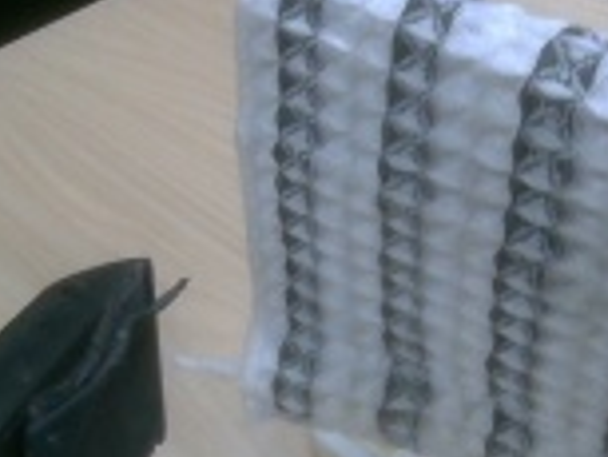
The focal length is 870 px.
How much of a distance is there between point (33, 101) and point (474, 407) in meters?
0.38

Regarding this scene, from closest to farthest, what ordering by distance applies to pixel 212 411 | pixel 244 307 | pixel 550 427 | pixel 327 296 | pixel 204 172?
pixel 550 427 < pixel 327 296 < pixel 212 411 < pixel 244 307 < pixel 204 172

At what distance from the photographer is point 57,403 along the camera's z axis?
0.07m

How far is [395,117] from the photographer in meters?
0.19

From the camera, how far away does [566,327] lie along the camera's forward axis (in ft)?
0.63

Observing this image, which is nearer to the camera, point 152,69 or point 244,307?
point 244,307

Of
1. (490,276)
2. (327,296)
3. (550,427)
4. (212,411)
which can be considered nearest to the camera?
(490,276)

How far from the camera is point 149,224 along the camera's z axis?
17.43 inches

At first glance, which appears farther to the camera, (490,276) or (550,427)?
(550,427)

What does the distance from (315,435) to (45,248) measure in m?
0.19

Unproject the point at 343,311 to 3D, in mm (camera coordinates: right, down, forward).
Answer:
(12, 24, 248)

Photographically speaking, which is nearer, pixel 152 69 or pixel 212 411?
pixel 212 411

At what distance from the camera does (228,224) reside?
435 millimetres

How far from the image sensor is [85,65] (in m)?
0.56

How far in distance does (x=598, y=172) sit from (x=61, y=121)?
410 millimetres

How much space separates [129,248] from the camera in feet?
1.42

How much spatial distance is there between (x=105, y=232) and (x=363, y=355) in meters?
0.22

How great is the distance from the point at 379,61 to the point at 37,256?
291 millimetres

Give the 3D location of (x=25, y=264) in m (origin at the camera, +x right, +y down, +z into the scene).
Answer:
(-0.135, 0.018, 0.434)

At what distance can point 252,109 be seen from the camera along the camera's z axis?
0.742ft

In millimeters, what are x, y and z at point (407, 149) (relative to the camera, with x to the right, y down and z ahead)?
(24, -18, 197)

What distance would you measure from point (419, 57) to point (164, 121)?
339 millimetres

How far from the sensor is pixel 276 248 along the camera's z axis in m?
0.25
